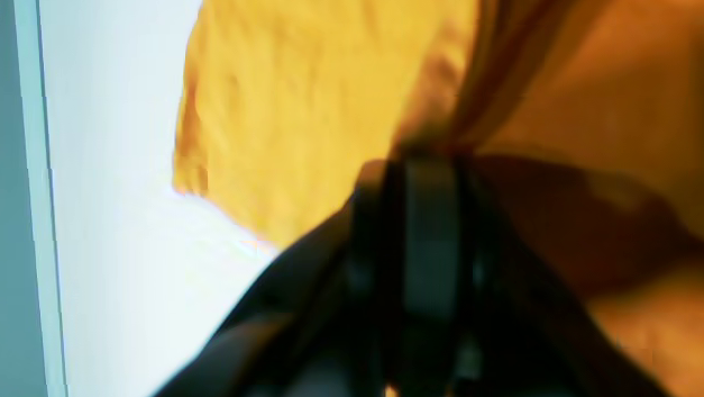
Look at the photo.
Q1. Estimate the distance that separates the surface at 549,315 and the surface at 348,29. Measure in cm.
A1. 14.4 cm

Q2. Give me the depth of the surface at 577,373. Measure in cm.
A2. 6.7 cm

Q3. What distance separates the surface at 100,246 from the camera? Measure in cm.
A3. 42.2 cm

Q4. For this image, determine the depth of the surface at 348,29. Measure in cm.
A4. 20.0 cm

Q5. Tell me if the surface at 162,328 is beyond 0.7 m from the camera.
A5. no

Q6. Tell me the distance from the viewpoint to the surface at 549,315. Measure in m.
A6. 0.077 m

